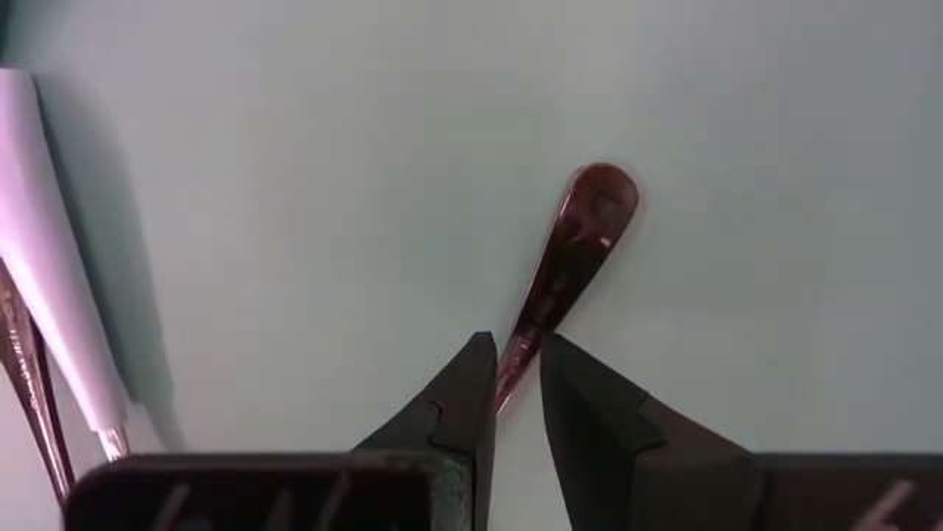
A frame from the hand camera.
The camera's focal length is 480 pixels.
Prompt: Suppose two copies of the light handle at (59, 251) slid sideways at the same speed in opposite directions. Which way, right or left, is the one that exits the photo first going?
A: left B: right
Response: A

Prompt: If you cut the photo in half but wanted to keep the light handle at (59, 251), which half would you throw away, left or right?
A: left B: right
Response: B

